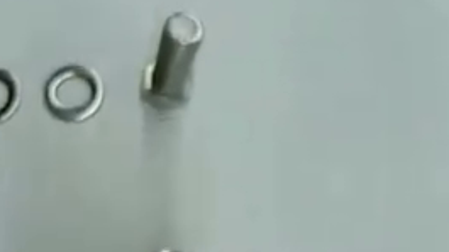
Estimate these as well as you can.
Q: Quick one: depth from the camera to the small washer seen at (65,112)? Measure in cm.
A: approximately 20.4 cm
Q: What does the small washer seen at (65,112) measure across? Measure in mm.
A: approximately 35 mm
